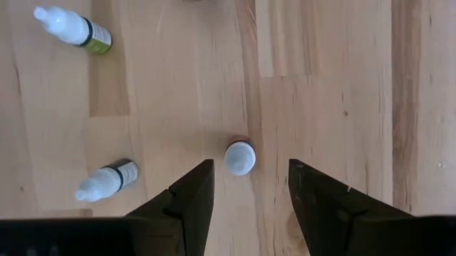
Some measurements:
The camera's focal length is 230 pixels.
Prompt: how far in front of the tool tip is the small bottle at pixel (81,33), along the approach
I need it in inches. Round it.
Response: approx. 2 inches

Prompt: how much do we translate the arm in the plane perpendicular to the gripper's axis to target the small bottle at pixel (81,33)
I need it in inches. Round it.
Response: left by 4 inches, then up by 2 inches

